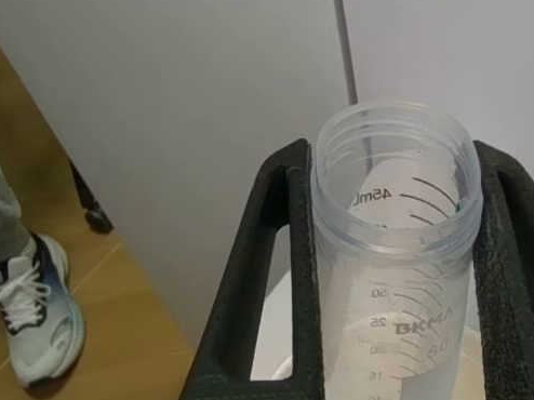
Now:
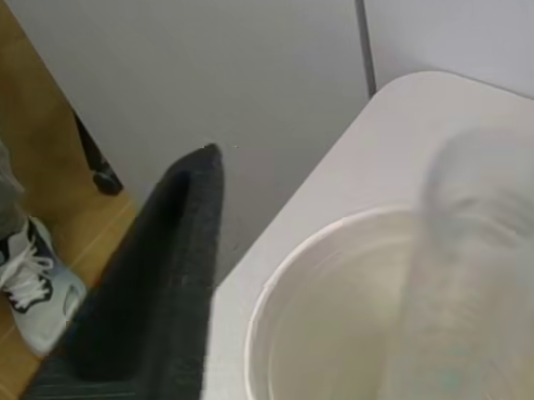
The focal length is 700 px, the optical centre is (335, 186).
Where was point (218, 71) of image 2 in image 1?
[211, 134]
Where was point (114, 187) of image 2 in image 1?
[104, 226]
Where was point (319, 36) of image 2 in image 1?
[309, 110]
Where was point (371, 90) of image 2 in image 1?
[358, 161]
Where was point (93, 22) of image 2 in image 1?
[90, 80]
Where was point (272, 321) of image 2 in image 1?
out of view
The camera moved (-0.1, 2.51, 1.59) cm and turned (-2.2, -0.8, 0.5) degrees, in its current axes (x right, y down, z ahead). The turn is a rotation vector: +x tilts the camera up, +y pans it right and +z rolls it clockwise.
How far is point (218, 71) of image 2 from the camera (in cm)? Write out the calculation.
In image 1: (211, 134)
Lens distortion: small
Corrected for the turn = (211, 134) rotated by (2.2, 0.8, -0.5) degrees = (220, 108)
Disparity in y = 108 - 71 = 37 px
Pixels from centre = 108 - 186 = -78 px
Depth = (focal length · move down - pixels from centre · move ahead) / disparity = (700 · 2.51 - (-78) · 1.59) / 37 = (1757 - (-124.02)) / 37 = 1881.02 / 37 = 50.8 cm
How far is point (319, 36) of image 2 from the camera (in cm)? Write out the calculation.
In image 1: (309, 110)
Lens distortion: small
Corrected for the turn = (309, 110) rotated by (2.2, 0.8, -0.5) degrees = (318, 83)
Disparity in y = 83 - 36 = 47 px
Pixels from centre = 83 - 186 = -103 px
Depth = (focal length · move down - pixels from centre · move ahead) / disparity = (700 · 2.51 - (-103) · 1.59) / 47 = (1757 - (-163.77)) / 47 = 1920.77 / 47 = 40.9 cm
